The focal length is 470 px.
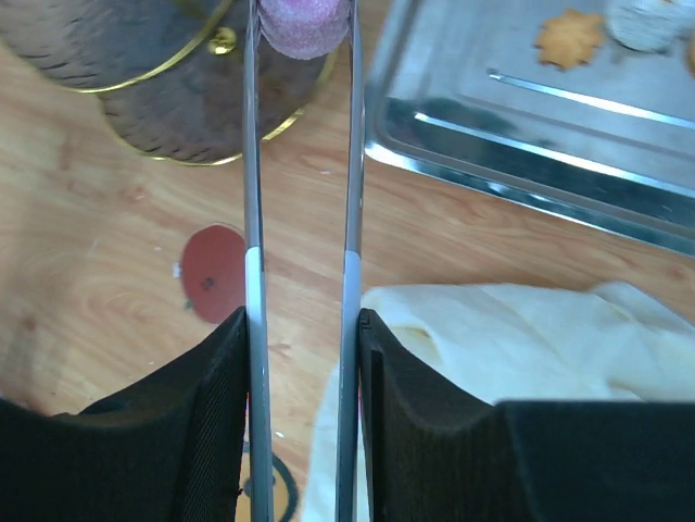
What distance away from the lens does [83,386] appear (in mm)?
428

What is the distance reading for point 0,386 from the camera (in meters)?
0.450

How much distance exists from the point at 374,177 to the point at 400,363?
0.289m

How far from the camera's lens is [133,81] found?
25.7cm

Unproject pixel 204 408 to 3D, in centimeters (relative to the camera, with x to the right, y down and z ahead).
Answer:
(-2.6, 2.6, 8.3)

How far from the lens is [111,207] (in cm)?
42.7

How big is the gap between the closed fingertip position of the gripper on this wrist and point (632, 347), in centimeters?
21.3

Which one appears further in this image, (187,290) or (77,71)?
(187,290)

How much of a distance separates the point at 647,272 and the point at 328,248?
229 millimetres

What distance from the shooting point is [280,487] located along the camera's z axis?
382 millimetres

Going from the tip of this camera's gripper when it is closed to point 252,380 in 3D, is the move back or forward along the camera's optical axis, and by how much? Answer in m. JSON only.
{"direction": "back", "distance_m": 0.024}

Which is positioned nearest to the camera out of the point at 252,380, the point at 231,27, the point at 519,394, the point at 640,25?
the point at 252,380

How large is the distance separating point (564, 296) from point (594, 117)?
0.461 ft

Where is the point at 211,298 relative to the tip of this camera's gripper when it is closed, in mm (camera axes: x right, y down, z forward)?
(-106, 14, 253)

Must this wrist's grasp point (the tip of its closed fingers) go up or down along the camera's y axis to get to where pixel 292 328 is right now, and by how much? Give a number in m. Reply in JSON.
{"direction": "down", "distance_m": 0.037}

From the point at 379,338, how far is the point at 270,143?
0.312m

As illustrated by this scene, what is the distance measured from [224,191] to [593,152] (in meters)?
0.290

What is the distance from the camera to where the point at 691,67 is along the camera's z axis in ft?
1.071

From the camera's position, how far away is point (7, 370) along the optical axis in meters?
0.449

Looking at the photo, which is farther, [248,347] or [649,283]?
[649,283]

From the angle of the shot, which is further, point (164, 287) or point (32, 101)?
point (32, 101)

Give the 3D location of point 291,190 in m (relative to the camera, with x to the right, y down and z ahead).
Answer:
(-0.047, -0.058, 0.388)

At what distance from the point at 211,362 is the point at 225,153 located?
0.300 metres

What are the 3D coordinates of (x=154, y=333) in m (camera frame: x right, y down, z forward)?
(-0.174, 0.065, 0.413)

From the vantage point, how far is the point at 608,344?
264 mm

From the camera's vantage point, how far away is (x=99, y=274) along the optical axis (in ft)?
1.403

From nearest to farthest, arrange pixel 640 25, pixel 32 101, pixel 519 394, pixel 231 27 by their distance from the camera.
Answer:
pixel 519 394 < pixel 640 25 < pixel 231 27 < pixel 32 101
